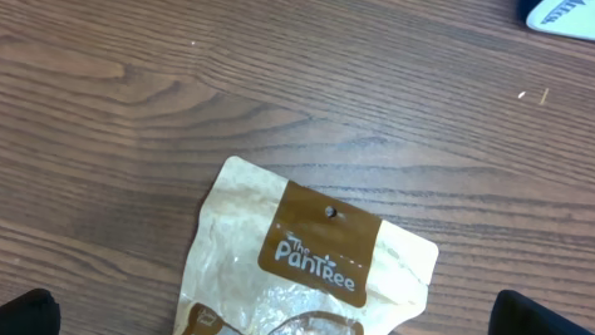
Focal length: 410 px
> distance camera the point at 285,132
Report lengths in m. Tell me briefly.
The point at 285,132 is at a depth of 0.285 m.
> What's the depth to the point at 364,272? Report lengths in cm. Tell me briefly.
The distance between the lens and the point at 364,272 is 27.4 cm.
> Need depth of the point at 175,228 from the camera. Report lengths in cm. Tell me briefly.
The camera is separated from the point at 175,228 by 27.2 cm.
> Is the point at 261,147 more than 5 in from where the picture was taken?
yes
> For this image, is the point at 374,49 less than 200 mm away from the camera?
no
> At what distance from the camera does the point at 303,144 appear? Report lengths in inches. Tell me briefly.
From the lens, the point at 303,144 is about 11.2 in away.
